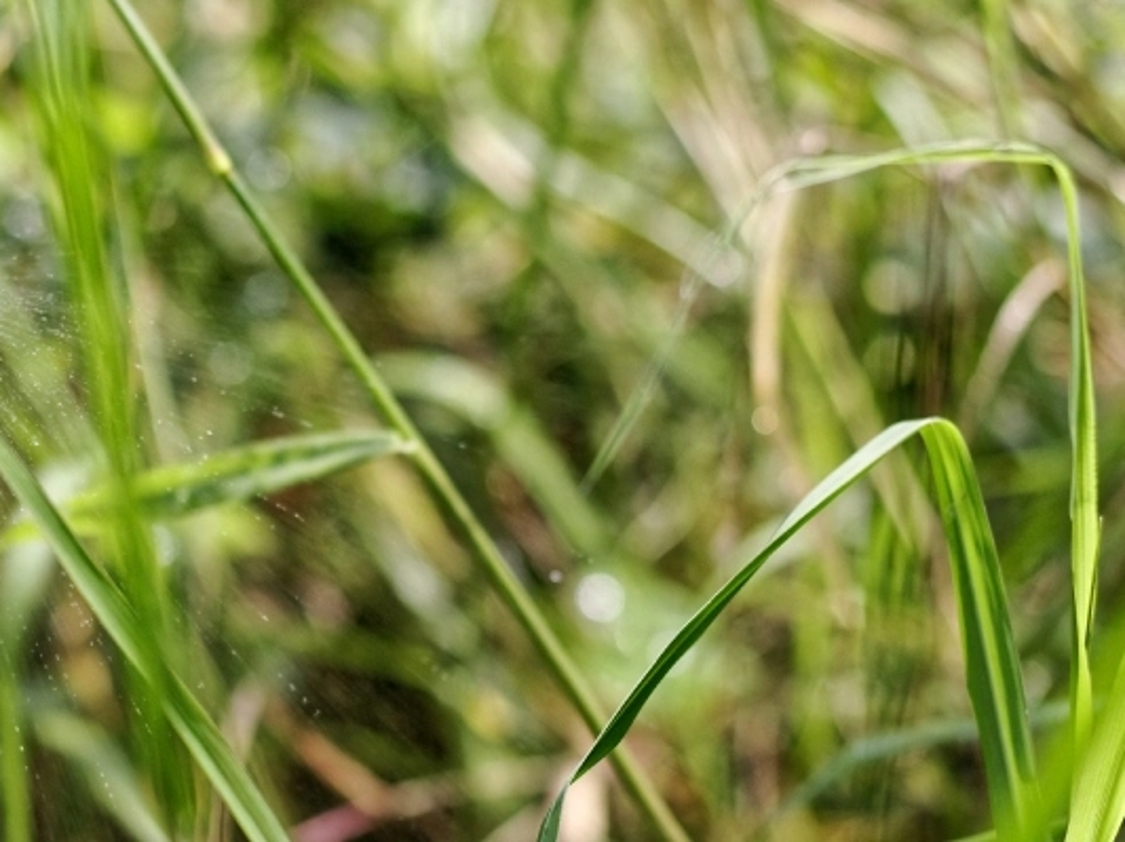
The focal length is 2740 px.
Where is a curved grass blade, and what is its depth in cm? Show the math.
Pixel: (1079, 361)
Edges: (843, 159), (1088, 741)
Size in the image = sqrt((1088 - 843)^2 + (741 - 159)^2) = 631 px
True size ≈ 11.2 cm
Distance from the camera = focal length * true size / size in the image = 2740 * 11.2 / 631 = 48.6 cm
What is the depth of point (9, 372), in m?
0.618
